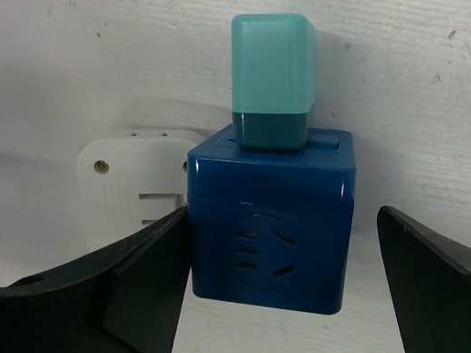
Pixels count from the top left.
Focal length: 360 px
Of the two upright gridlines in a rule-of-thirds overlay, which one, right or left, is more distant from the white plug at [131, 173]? Right
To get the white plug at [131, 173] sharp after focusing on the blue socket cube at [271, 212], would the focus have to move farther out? Yes
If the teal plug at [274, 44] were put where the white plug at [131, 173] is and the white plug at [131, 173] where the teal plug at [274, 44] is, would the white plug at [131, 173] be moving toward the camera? Yes
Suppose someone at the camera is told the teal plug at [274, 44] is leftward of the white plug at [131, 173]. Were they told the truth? No
